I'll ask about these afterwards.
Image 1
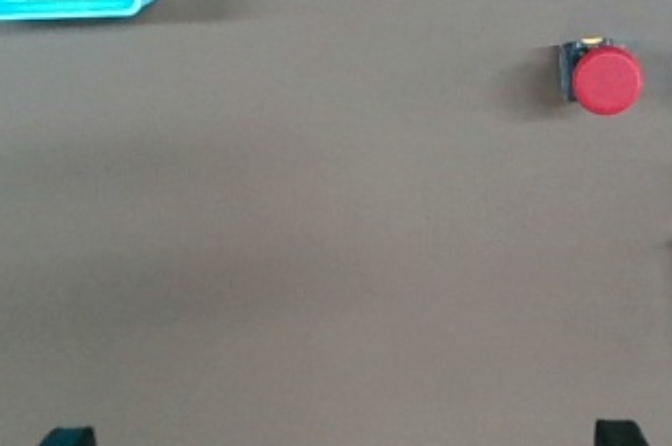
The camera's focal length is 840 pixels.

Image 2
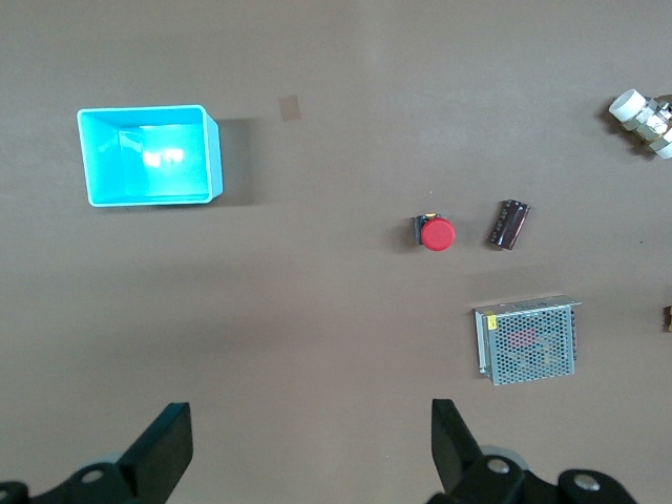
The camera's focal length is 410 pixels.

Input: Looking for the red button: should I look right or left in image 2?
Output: Right.
